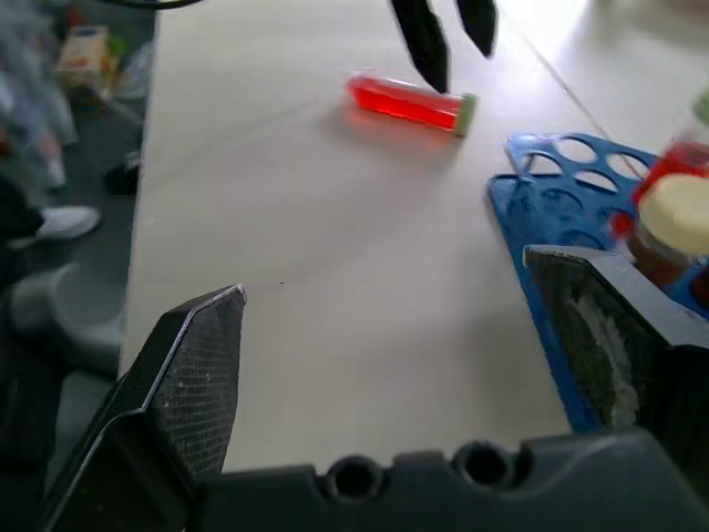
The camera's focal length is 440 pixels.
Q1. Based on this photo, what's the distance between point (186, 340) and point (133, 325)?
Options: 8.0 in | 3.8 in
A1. 8.0 in

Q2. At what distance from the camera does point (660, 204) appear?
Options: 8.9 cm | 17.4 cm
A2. 17.4 cm

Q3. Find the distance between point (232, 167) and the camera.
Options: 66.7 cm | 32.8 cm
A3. 32.8 cm

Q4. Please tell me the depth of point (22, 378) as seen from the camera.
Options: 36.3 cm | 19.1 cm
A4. 36.3 cm

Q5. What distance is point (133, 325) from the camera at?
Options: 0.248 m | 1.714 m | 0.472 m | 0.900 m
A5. 0.248 m

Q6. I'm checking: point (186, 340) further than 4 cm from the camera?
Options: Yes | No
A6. Yes

